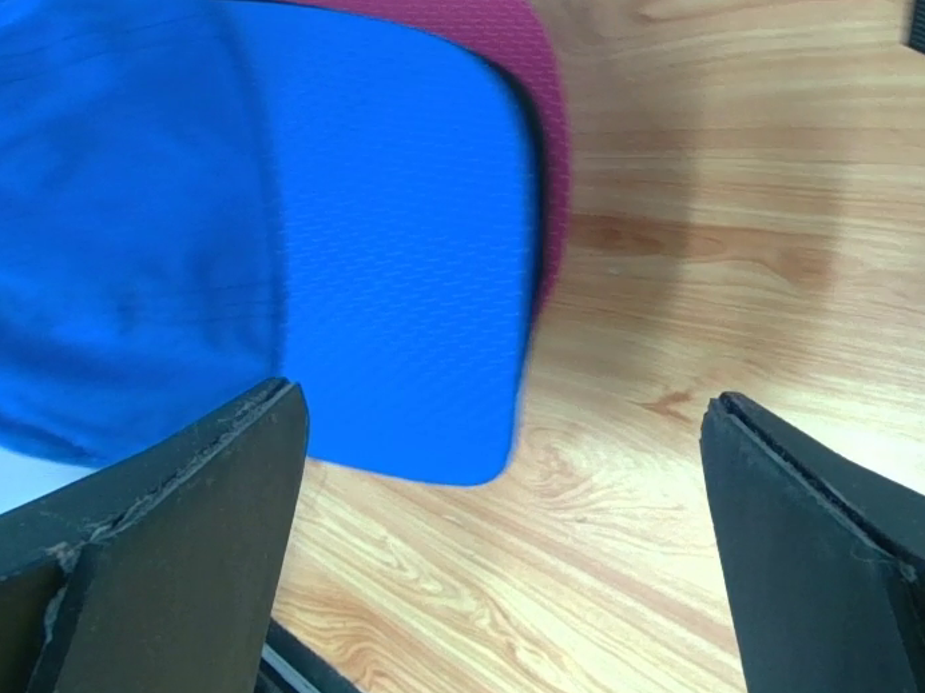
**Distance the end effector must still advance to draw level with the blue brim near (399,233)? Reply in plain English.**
To be level with the blue brim near (399,233), the gripper must still advance 90 millimetres.

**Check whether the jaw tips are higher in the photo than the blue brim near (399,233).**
No.

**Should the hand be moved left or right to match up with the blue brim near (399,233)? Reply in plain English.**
The blue brim near (399,233) is positioned to the gripper's left.

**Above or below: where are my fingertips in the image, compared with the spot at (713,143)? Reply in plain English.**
The fingertips appear below the spot at (713,143) in the image.

